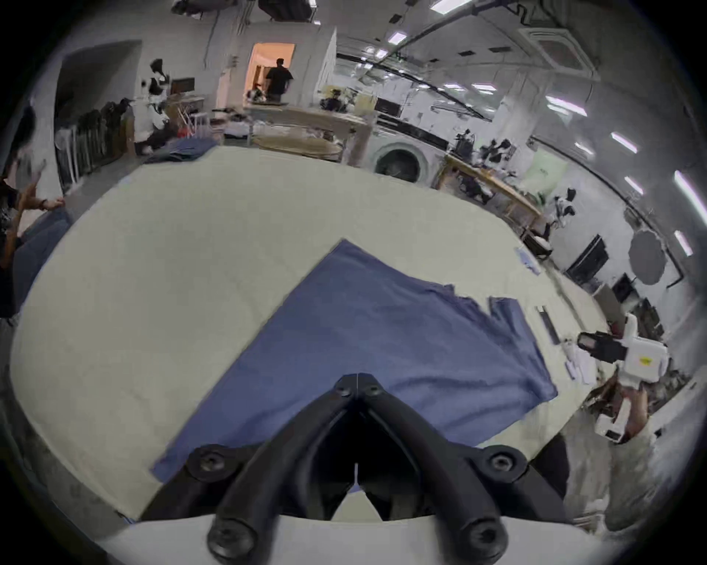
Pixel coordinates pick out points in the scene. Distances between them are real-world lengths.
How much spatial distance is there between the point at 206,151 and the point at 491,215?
62.30 inches

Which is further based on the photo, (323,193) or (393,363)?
(323,193)

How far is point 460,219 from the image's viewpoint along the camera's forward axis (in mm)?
836

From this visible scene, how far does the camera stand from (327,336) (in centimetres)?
30.4

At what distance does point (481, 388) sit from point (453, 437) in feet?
0.376

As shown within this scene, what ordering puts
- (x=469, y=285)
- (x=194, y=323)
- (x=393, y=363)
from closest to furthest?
(x=194, y=323) < (x=393, y=363) < (x=469, y=285)

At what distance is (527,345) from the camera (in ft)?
1.370

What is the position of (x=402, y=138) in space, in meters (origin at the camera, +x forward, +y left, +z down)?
(1.202, -0.337, -1.005)

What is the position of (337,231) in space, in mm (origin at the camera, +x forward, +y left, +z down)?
(482, 38, -122)

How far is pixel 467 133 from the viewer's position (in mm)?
4940

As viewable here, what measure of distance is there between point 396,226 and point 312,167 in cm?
43.0

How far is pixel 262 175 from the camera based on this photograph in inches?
22.62

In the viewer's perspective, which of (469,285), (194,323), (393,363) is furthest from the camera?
(469,285)

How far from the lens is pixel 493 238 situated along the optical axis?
0.843 meters

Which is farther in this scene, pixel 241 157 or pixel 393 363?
pixel 241 157

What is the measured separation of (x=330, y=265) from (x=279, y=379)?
0.759 feet

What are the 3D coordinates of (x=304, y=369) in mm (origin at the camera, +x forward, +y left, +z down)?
(261, 66, 115)

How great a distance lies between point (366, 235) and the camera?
1.666ft

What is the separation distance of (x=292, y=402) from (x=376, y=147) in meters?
1.529

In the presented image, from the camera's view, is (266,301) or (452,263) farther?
(452,263)

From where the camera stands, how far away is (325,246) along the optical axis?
431 mm

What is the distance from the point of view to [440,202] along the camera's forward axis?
35.31 inches

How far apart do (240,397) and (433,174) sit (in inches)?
69.33
